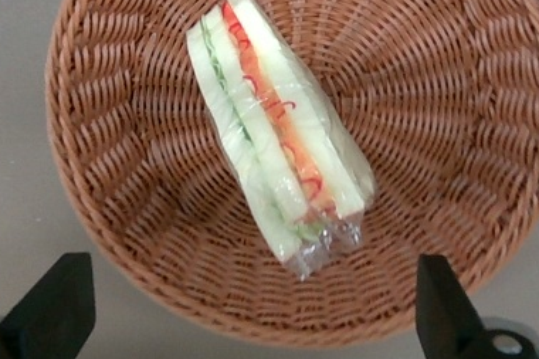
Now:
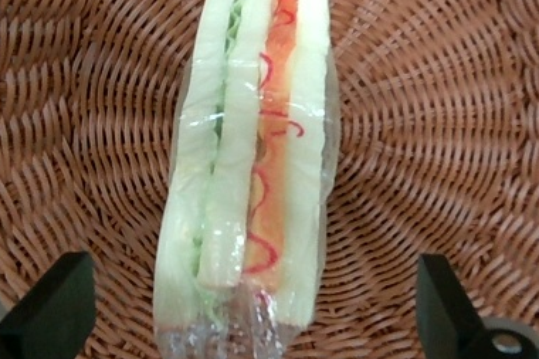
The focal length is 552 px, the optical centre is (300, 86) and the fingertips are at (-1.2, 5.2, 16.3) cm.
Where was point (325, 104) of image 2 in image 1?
[297, 79]
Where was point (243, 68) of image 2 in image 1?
[239, 92]
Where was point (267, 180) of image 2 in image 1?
[290, 145]
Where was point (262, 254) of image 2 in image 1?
[312, 186]
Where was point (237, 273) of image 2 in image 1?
[303, 204]
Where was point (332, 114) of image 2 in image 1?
[307, 82]
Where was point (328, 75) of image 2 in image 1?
[289, 61]
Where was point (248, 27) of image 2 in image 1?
[227, 66]
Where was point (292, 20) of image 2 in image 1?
[248, 43]
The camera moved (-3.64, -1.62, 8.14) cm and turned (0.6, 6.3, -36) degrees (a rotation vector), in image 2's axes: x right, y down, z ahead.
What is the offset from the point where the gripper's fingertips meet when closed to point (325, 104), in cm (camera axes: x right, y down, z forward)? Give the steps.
Same point in image 1: (297, 79)
Lens distortion: small
Corrected for the turn = (297, 79) rotated by (-0.6, -6.3, 36) degrees = (243, 65)
Parallax in x = 243 - 325 = -82 px
Pixels from centre = 243 - 300 = -57 px
Depth = (focal length * move right - pixels from centre * move ahead) / parallax = (552 * (-3.64) - (-57) * 8.14) / (-82) = (-2009.28 - (-463.98)) / (-82) = -1545.3 / (-82) = 18.8 cm
Right of the camera = (x - centre x) * depth / focal length = (325 - 300) * 18.8 / 552 = 0.9 cm
Down from the camera = (y - centre y) * depth / focal length = (104 - 86) * 18.8 / 552 = 0.6 cm
Offset = (right, down, depth) - fingertips = (0.9, 0.6, 18.8) - (-1.2, 5.2, 16.3) = (2.1, -4.6, 2.5) cm
Between the fingers? no
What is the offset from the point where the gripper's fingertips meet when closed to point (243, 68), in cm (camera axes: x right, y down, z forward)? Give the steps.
Same point in image 1: (239, 92)
Lens distortion: small
Corrected for the turn = (239, 92) rotated by (-0.6, -6.3, 36) degrees = (187, 41)
Parallax in x = 187 - 243 = -56 px
Pixels from centre = 187 - 300 = -113 px
Depth = (focal length * move right - pixels from centre * move ahead) / parallax = (552 * (-3.64) - (-113) * 8.14) / (-56) = (-2009.28 - (-919.82)) / (-56) = -1089.46 / (-56) = 19.5 cm
Right of the camera = (x - centre x) * depth / focal length = (243 - 300) * 19.5 / 552 = -2.0 cm
Down from the camera = (y - centre y) * depth / focal length = (68 - 86) * 19.5 / 552 = -0.6 cm
Offset = (right, down, depth) - fingertips = (-2.0, -0.6, 19.5) - (-1.2, 5.2, 16.3) = (-0.8, -5.8, 3.2) cm
Between the fingers? no
